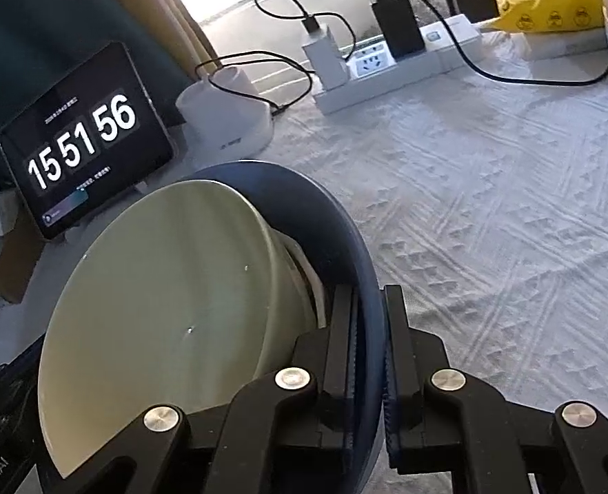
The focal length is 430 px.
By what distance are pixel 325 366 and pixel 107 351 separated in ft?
0.404

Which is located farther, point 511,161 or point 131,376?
point 511,161

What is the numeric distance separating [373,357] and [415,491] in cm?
15.0

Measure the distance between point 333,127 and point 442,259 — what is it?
204mm

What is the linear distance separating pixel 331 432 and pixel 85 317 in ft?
0.451

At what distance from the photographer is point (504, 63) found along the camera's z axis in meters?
0.350

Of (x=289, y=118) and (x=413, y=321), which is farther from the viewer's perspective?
(x=289, y=118)

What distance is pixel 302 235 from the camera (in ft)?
0.450

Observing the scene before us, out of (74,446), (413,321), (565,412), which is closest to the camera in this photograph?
(565,412)

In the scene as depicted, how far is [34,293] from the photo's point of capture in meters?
0.499

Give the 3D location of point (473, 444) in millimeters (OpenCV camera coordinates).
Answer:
(27, 34, 62)

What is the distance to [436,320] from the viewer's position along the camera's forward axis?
0.248 m

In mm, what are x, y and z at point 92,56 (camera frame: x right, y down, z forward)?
(-281, -228, 456)

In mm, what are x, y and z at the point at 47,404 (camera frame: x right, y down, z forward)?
(-101, 64, 136)

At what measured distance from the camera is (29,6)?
0.387 meters

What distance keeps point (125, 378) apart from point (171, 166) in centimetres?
39.2

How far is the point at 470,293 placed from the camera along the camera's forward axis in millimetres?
245

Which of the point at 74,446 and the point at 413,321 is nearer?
the point at 74,446

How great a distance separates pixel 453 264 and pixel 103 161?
44.4 centimetres

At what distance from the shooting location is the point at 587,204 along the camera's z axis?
0.764 feet

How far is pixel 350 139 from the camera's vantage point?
392 mm

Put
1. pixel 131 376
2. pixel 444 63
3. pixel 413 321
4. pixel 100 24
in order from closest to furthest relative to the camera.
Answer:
1. pixel 131 376
2. pixel 413 321
3. pixel 444 63
4. pixel 100 24

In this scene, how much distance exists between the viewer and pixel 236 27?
1.777m
